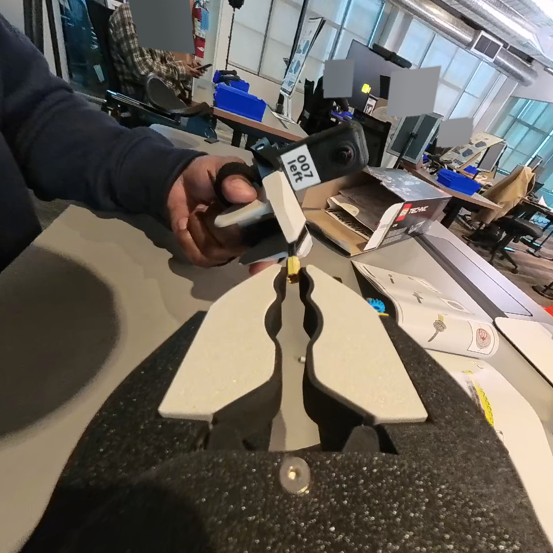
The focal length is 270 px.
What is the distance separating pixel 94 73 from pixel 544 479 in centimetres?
534.6

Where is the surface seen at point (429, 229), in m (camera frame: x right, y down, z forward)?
(0.387, -0.119, 0.660)

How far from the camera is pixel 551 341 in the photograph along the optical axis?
0.377 m

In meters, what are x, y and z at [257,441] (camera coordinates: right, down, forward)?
(-0.011, 0.105, 0.170)

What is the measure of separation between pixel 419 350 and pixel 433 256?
0.528 m

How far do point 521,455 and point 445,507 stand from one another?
0.256 metres

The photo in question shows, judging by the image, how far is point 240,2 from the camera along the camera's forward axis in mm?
4359

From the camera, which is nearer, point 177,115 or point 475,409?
point 475,409

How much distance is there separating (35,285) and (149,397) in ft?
0.709

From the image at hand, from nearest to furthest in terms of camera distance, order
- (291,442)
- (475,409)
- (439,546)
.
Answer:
(439,546)
(475,409)
(291,442)

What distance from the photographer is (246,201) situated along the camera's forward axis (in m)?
0.191

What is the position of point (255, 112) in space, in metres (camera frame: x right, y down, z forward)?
(-0.114, -0.982, 1.677)

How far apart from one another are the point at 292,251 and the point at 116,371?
14.0 centimetres

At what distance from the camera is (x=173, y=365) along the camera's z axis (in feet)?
0.250

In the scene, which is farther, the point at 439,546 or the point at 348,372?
the point at 348,372

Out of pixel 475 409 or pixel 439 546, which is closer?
pixel 439 546

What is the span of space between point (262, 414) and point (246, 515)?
1.10 inches

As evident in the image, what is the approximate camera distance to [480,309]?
15.81 inches

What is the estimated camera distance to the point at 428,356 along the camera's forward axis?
7.6 centimetres

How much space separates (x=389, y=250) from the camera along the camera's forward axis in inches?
18.99

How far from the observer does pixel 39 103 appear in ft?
0.936

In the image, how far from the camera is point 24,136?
11.06 inches

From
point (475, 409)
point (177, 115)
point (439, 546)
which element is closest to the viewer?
point (439, 546)
